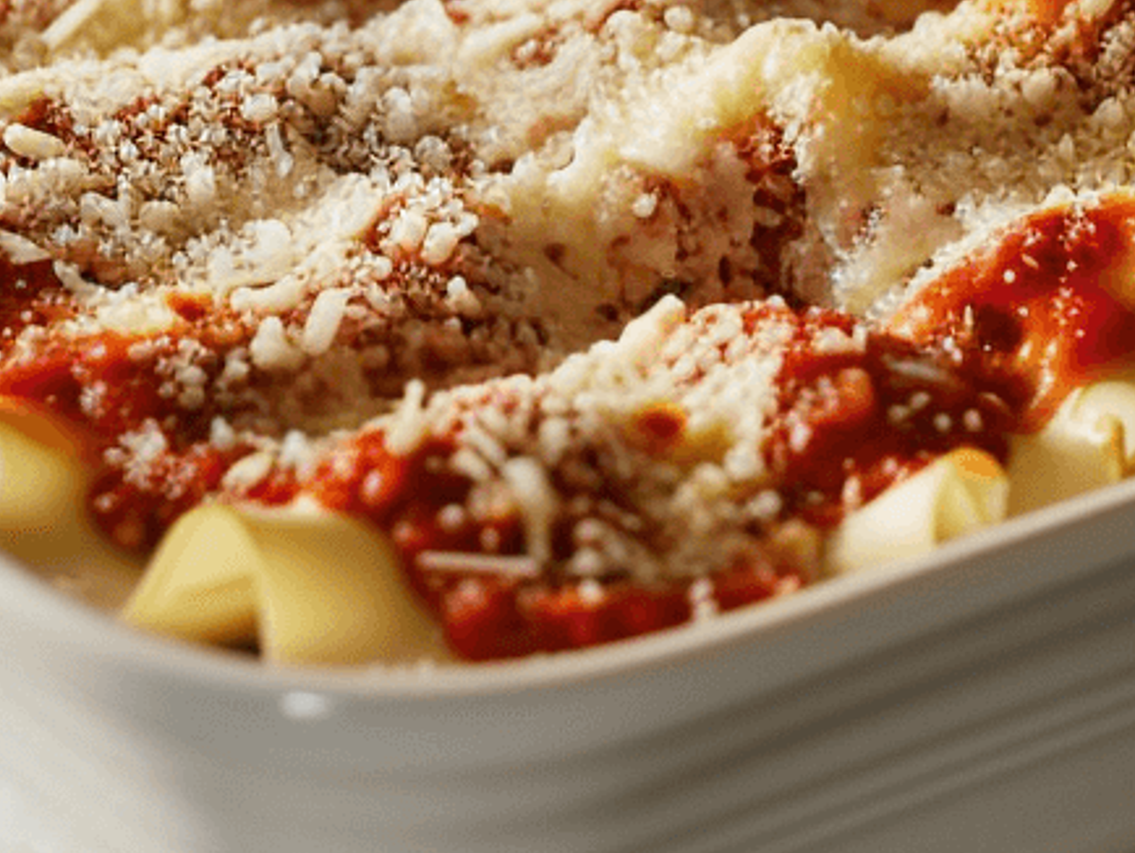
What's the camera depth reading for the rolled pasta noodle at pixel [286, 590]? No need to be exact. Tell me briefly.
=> Roughly 26 in from the viewpoint.
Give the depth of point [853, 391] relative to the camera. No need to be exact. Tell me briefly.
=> 27 in.
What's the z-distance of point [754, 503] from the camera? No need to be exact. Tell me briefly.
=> Approximately 27 in.
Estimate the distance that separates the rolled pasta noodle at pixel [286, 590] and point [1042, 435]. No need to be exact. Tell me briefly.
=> Around 4 in, point to point.
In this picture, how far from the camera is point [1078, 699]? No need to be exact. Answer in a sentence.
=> The depth is 26 in.
